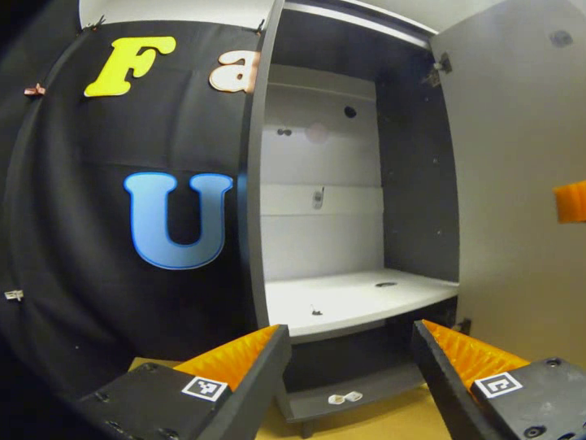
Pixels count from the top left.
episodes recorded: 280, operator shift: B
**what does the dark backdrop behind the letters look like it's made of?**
black fabric

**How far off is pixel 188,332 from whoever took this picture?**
about 66.1 cm

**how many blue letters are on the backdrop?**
one

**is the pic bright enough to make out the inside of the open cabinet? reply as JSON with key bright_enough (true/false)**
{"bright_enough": true}

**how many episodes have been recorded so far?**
280 episodes

